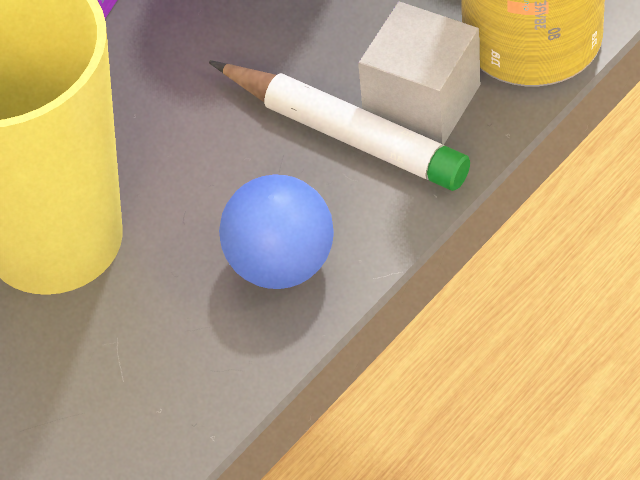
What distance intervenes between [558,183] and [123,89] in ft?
2.65

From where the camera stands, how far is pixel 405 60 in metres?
0.77

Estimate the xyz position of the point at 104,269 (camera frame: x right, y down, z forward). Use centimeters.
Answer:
(-7.7, 1.1, 76.9)

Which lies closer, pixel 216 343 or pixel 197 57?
pixel 216 343

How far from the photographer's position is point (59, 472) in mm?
722

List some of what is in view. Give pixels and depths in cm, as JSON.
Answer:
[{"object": "marker", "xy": [353, 125], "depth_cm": 78.4}]

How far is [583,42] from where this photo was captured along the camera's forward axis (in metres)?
0.79

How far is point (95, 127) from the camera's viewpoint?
2.310ft

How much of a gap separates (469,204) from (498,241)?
790mm

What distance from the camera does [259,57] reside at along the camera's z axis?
0.82 m

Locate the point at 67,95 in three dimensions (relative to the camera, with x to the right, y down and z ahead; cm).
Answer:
(-8.0, -4.6, 67.8)

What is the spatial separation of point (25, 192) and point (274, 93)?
4.99 inches

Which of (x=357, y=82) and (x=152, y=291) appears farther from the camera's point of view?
(x=357, y=82)

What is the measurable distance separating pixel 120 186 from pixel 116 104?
0.04m

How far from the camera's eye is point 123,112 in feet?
2.67

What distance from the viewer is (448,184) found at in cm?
77.1

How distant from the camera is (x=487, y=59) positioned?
0.80 metres
